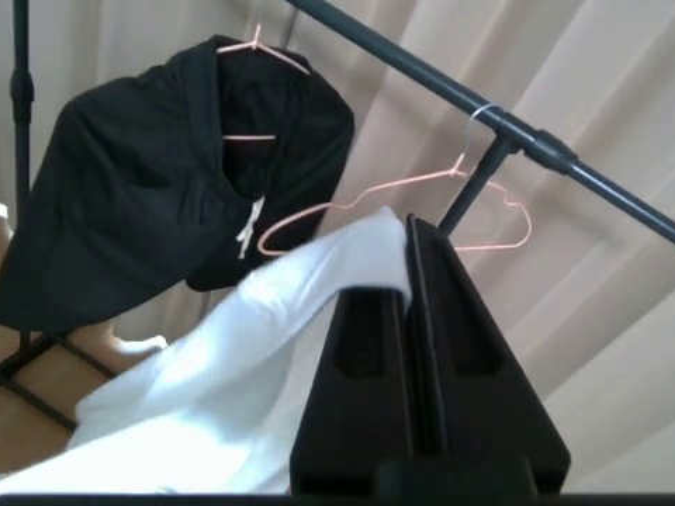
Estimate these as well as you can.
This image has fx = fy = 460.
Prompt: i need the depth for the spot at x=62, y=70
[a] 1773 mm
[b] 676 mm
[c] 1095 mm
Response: c

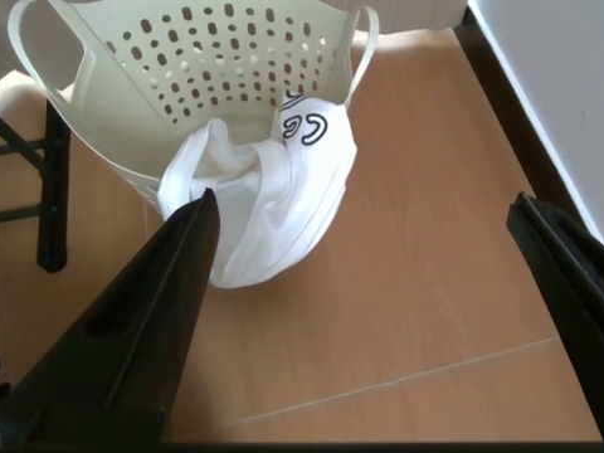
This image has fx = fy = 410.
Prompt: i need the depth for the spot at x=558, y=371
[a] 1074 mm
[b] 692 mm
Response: b

